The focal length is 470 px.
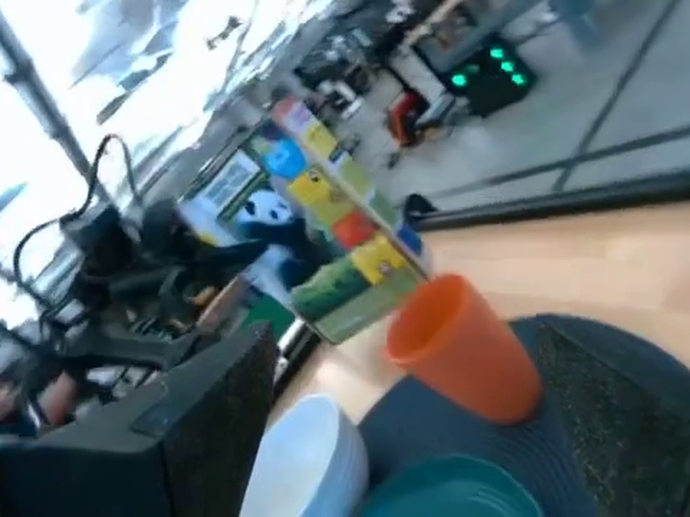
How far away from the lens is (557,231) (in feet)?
1.467

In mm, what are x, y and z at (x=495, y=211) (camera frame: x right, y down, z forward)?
(178, -55, 547)

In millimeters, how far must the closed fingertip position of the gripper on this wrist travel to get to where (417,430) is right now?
331

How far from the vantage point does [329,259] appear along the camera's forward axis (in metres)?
0.580

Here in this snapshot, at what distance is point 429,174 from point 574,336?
13.595 feet

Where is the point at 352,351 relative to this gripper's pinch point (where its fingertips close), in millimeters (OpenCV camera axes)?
(-3, 109, 533)

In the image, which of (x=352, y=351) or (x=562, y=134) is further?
(x=562, y=134)

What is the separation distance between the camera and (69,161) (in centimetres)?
429.3

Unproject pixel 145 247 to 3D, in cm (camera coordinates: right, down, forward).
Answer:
(-23.7, -1.3, 56.3)

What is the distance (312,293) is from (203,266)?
0.449 ft

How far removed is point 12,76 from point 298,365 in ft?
10.781

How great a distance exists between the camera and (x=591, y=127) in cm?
239.0

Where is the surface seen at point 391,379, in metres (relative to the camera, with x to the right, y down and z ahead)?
(0.052, 0.133, 0.510)

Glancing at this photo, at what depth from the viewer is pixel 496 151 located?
322.1 cm

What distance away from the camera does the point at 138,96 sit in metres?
5.011

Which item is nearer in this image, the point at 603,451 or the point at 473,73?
the point at 603,451

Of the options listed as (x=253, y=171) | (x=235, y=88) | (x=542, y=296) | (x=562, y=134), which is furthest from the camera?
(x=235, y=88)

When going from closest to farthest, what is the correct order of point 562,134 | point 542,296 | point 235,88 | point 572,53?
point 542,296 < point 562,134 < point 572,53 < point 235,88

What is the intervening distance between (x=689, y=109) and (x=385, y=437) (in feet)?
6.914

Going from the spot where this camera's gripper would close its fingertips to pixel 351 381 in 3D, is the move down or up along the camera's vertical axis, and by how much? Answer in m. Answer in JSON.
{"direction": "down", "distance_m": 0.135}

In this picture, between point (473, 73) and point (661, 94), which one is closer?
point (661, 94)

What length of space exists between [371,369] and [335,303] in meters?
0.096

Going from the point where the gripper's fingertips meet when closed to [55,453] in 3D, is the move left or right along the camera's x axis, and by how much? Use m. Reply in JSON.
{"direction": "left", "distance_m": 0.039}

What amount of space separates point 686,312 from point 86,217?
601mm

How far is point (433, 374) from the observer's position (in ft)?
1.008

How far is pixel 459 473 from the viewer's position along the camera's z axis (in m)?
0.309

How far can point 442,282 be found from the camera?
0.347 meters
